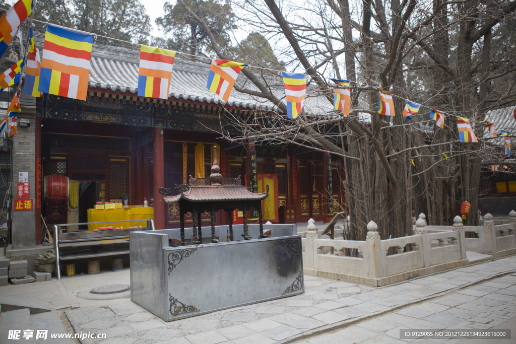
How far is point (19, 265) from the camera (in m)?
6.895
